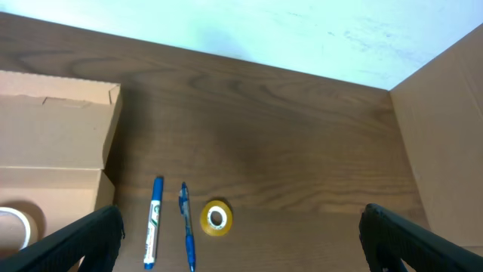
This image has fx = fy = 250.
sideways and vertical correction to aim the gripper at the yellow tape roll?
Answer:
42mm to the left, then 244mm down
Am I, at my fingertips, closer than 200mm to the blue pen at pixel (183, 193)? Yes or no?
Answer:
no
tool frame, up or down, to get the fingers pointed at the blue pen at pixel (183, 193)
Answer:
down
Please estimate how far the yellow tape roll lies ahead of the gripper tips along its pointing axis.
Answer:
about 235mm
